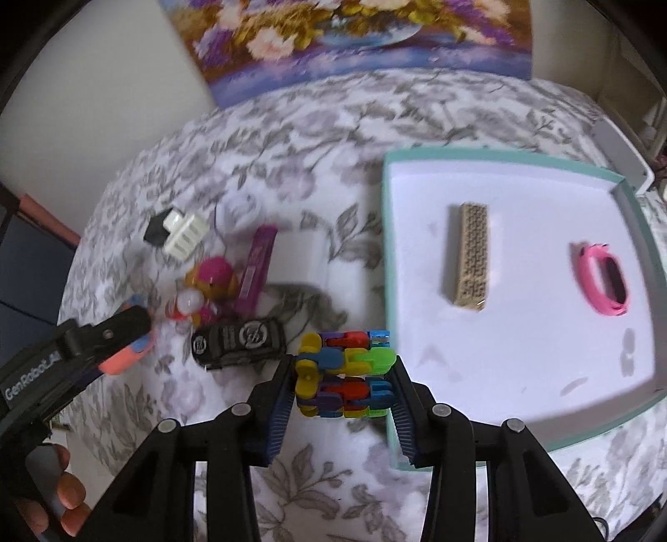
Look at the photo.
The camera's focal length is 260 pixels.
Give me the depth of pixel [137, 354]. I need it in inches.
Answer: 4.7in, roughly.
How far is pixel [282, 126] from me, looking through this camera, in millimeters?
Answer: 267mm.
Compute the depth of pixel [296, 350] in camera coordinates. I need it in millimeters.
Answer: Maybe 185mm.
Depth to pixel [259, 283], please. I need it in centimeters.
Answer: About 20.8cm.
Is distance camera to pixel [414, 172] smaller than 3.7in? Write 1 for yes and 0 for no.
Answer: 0
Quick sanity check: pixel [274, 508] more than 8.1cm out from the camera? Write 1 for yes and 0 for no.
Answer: 1
